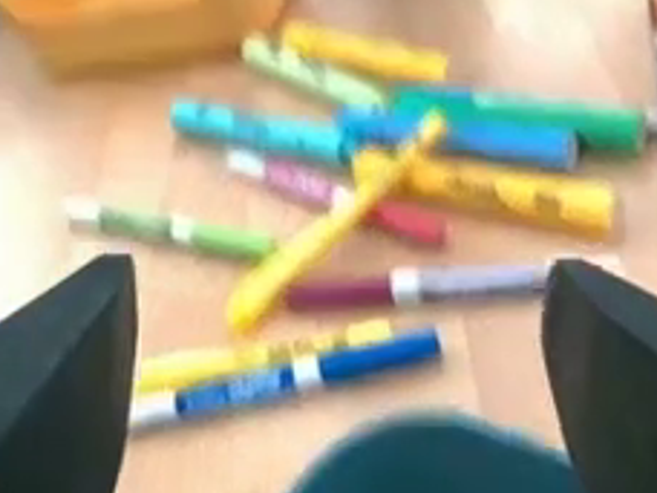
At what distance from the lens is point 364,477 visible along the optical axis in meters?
0.25

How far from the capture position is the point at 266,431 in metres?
0.33

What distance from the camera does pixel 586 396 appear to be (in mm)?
99

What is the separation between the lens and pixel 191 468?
33.1 cm

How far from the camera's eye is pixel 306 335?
0.36 m

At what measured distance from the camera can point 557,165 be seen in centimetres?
39.2

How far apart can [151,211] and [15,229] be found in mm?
75

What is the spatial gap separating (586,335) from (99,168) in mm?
409

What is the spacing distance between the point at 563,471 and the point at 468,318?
11.3 centimetres

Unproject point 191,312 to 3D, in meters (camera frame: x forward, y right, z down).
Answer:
(0.388, -0.057, 0.027)

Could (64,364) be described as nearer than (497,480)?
Yes

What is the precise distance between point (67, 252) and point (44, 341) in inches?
14.55

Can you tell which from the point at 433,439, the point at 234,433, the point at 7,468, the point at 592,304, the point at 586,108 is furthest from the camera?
the point at 586,108

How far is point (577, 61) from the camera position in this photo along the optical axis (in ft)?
1.43

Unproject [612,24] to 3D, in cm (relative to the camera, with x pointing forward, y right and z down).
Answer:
(45.0, 13.4, -10.6)

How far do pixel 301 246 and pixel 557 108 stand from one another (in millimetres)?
123

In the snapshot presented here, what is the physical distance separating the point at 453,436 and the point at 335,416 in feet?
0.29

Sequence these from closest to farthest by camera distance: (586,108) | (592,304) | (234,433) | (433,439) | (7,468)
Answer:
(7,468) → (592,304) → (433,439) → (234,433) → (586,108)

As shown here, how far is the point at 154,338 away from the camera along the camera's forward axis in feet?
1.25

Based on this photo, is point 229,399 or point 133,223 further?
point 133,223

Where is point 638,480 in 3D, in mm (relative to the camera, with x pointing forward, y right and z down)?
(90, 28, 21)

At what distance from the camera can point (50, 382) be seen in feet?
0.24

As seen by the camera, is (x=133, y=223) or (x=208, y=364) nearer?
(x=208, y=364)
